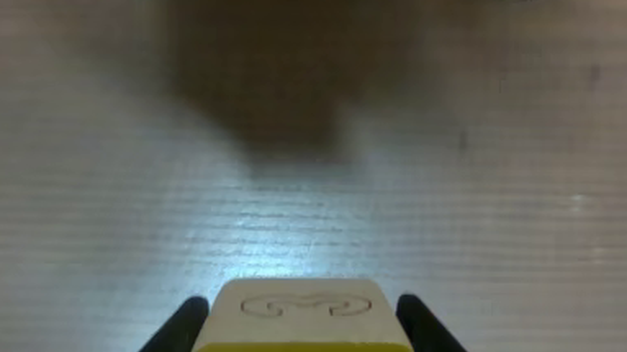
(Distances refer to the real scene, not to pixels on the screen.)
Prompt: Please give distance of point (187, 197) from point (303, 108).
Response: 38 mm

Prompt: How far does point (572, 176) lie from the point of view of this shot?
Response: 146 mm

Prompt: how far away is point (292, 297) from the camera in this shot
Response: 89 mm

